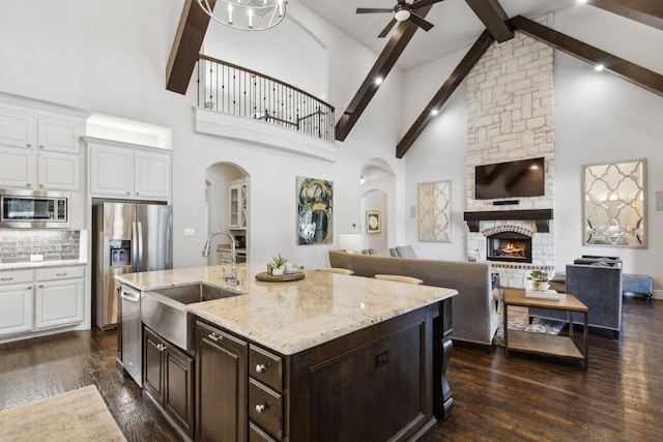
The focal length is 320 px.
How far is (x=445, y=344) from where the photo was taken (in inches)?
84.7

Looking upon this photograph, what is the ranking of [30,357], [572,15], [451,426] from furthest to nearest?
1. [572,15]
2. [30,357]
3. [451,426]

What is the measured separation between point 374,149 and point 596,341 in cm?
609

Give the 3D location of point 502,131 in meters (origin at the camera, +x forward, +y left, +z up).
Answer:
(7.46, -3.98, 2.07)

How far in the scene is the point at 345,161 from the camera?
7.78 m

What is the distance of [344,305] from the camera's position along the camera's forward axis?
1.73 metres

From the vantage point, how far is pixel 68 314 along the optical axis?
394 cm

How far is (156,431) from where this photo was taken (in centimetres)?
210

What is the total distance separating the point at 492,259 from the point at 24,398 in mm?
8027

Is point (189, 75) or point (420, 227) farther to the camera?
point (420, 227)

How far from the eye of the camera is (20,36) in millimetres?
3732

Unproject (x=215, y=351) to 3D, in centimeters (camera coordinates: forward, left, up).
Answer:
(158, 57, -64)

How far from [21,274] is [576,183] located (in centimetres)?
911

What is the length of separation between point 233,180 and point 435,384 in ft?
22.8

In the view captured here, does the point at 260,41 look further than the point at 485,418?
Yes

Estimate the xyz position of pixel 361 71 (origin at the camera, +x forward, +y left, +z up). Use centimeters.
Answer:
(812, -75, 377)

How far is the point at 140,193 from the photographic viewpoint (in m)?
4.52

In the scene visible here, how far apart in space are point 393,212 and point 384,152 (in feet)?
5.75

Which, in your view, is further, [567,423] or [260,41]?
[260,41]

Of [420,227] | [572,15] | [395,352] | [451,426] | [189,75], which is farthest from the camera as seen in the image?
[420,227]

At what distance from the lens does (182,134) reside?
197 inches

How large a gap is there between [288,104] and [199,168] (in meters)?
6.00

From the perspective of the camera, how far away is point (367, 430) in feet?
5.13
